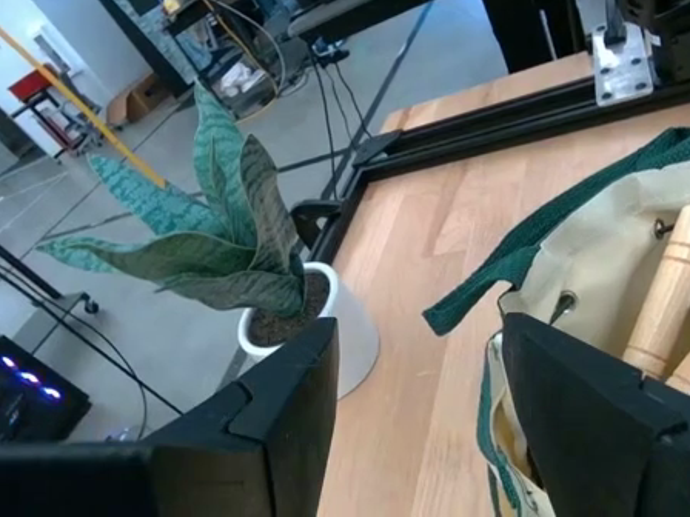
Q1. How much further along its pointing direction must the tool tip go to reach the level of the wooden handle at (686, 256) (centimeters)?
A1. 9.9 cm

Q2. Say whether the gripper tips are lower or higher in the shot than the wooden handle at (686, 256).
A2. Lower

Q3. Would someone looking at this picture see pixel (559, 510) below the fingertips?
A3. Yes

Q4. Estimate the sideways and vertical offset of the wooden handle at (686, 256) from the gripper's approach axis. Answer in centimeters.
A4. Right by 12.3 cm / down by 2.1 cm

